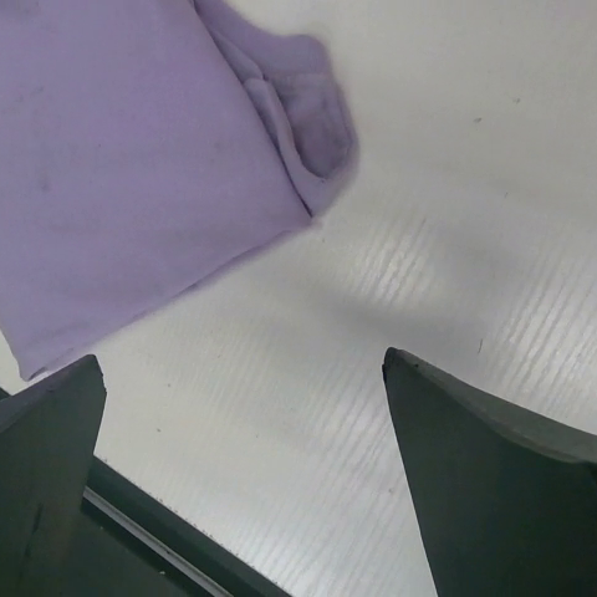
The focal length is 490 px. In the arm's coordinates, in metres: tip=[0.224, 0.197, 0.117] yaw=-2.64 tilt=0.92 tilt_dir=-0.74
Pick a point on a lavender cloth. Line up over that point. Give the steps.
Lavender cloth: at (116, 148)
Where the gripper would land: (326, 334)
Gap right in the picture: about -0.124 m
Gap up in the picture: about 0.106 m
Picture right, in the arm's axes = (cos(yaw), sin(yaw)) = (cos(-2.64), sin(-2.64)) = (-0.877, -0.481)
Picture up, in the arm's axes = (-sin(yaw), cos(yaw)) = (0.481, -0.877)
Move = gap right * picture right + gap up * picture up = -0.124 * (-0.877, -0.481) + 0.106 * (0.481, -0.877) = (0.160, -0.033) m
New position = tip + move = (0.224, 0.197) + (0.160, -0.033) = (0.384, 0.164) m
Distance to move = sqrt(0.160^2 + (-0.033)^2) = 0.163 m
Lined up already (within 0.02 m)? 0.163 >= 0.02, so no
